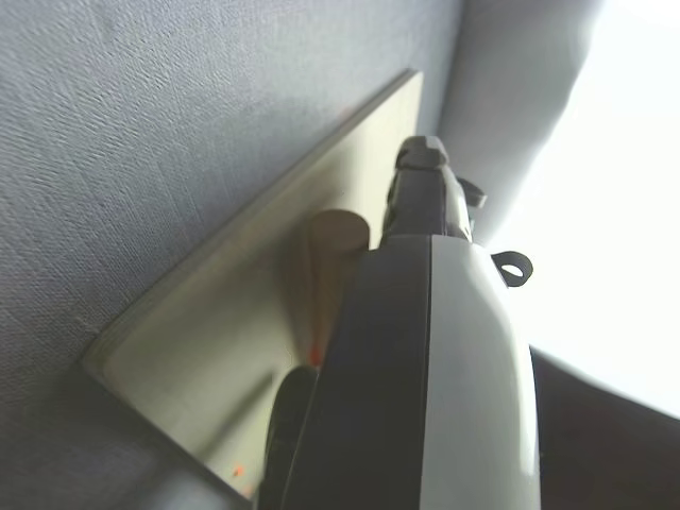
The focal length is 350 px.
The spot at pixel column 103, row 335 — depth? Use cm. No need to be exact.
9 cm

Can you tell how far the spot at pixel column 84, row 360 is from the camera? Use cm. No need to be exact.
9 cm

